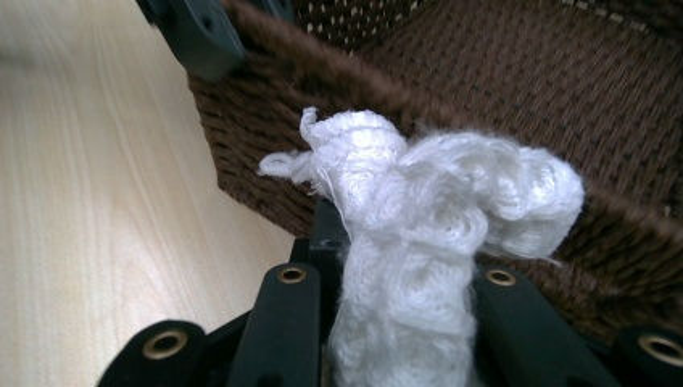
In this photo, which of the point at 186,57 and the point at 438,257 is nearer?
the point at 438,257

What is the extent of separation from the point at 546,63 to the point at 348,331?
33.5 centimetres

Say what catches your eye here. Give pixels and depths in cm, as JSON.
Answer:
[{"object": "white cloth", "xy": [418, 218], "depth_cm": 6.7}]

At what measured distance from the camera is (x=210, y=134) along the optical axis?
16.7 cm

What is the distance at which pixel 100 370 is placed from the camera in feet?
0.49

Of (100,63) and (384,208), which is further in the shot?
(100,63)

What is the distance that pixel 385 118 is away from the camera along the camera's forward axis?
7.7cm

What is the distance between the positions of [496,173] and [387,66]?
9.26 inches

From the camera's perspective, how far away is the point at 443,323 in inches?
2.41

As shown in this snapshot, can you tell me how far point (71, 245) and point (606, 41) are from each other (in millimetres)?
465

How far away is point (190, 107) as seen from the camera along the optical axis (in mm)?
240

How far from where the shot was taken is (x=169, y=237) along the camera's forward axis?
187 mm

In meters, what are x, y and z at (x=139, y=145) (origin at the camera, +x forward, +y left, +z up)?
(0.217, 0.126, 0.029)

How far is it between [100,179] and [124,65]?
104 millimetres

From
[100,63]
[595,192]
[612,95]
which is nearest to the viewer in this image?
[595,192]

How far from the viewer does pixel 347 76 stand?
0.286 feet

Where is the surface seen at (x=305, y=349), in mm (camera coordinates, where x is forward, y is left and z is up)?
(54, 5, -24)

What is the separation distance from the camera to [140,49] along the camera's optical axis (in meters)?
0.27
